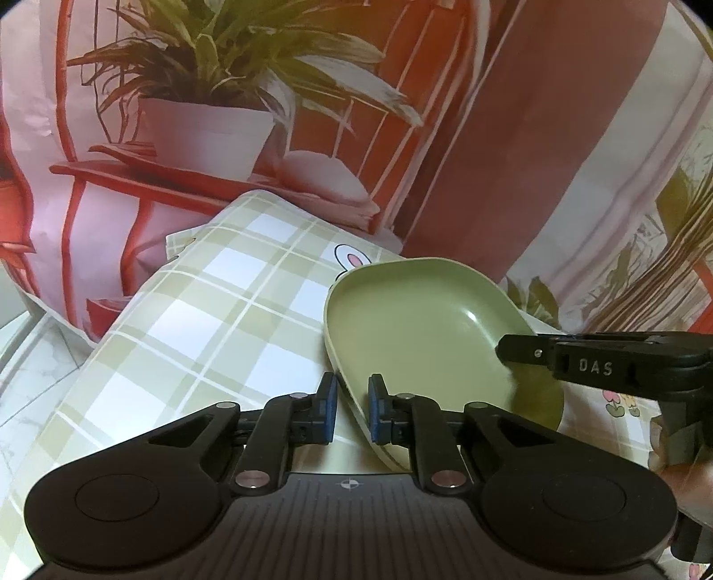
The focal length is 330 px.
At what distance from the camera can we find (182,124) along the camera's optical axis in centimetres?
22.8

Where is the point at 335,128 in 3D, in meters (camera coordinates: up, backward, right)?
(0.117, -0.226, -0.012)

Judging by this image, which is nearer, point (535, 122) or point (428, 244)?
point (535, 122)

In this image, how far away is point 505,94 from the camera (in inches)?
7.20

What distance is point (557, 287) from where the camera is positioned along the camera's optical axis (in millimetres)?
292

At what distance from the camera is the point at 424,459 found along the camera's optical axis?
0.06 meters

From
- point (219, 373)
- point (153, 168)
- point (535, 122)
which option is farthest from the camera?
point (153, 168)

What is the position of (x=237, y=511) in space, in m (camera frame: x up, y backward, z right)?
(-0.039, -0.046, -0.020)

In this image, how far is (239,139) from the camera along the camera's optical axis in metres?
0.24

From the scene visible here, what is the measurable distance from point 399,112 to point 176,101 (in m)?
0.18

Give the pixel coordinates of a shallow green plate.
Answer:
(424, 321)

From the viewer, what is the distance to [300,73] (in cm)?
19.4

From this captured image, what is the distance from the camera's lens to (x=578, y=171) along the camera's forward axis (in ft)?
0.68

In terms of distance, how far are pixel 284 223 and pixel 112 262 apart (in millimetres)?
229

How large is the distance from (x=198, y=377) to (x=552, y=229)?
287 millimetres

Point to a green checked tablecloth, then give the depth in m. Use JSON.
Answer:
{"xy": [214, 304], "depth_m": 0.174}

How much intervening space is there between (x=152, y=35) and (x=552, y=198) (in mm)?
351

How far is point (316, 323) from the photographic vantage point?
18.8 centimetres

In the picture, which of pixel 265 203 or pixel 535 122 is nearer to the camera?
pixel 535 122
